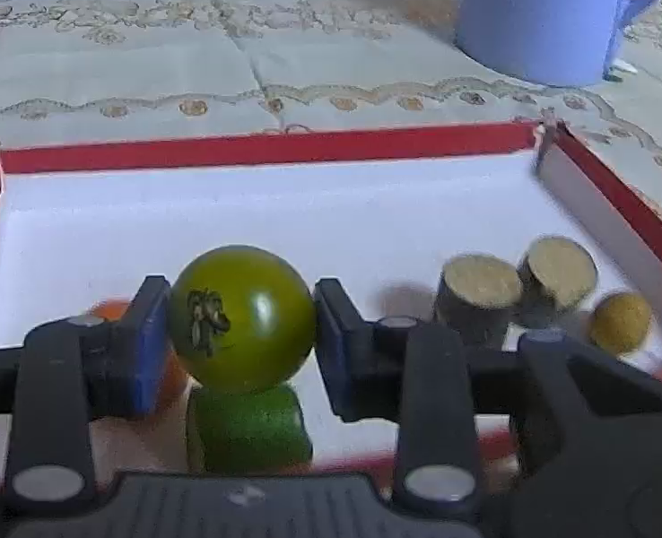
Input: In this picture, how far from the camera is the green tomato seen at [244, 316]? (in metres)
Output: Around 0.134 m
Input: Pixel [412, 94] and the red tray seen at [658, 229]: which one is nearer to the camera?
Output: The red tray seen at [658, 229]
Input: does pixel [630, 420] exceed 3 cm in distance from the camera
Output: Yes
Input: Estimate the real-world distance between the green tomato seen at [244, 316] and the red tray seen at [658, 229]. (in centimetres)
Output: Around 26.1 cm
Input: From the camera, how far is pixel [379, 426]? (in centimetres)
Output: Around 24.7 cm
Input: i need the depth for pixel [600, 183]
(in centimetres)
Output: Around 35.4 cm
